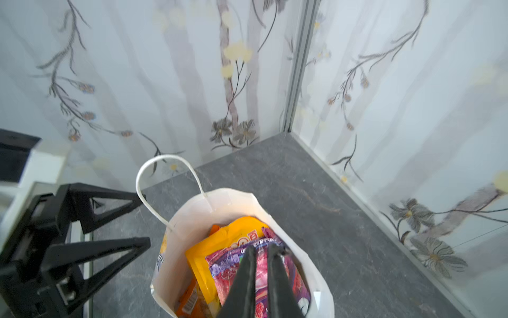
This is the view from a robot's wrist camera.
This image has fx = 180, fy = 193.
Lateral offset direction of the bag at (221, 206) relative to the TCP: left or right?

Measured against the claw, the bag at (221, 206) lies left.

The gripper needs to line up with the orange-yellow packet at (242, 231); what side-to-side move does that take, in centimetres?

The off-center distance of the orange-yellow packet at (242, 231) from the gripper centerline is 2.8 cm to the left.

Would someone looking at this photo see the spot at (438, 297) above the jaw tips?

No.

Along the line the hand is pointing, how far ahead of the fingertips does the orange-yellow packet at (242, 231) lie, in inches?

In the gripper's forward direction, the gap from the tips to the orange-yellow packet at (242, 231) measures 6.0 in.

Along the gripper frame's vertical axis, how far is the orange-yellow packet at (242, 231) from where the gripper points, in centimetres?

In gripper coordinates, the vertical correction needed to align with the orange-yellow packet at (242, 231) is 15.7 cm down.

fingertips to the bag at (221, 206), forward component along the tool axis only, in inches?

Looking down the gripper's axis, the fingertips are behind the bag at (221, 206) by 7.3 in.

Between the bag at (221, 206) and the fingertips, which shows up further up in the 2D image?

The bag at (221, 206) is further up in the 2D image.

